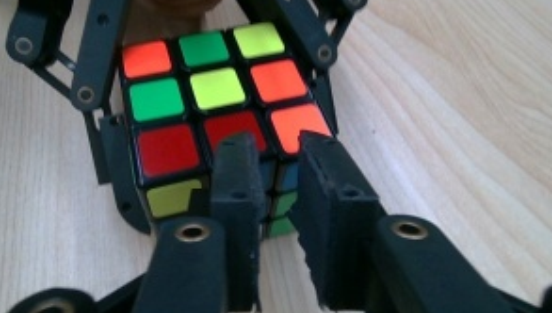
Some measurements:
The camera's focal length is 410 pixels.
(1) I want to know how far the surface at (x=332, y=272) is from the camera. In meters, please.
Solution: 0.077 meters
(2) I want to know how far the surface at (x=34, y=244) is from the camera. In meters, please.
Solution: 0.144 meters
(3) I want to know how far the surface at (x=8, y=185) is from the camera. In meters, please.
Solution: 0.155 meters
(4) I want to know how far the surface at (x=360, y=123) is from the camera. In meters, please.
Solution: 0.194 meters
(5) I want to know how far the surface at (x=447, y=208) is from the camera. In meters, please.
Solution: 0.174 meters
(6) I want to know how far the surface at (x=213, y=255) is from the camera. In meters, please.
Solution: 0.061 meters
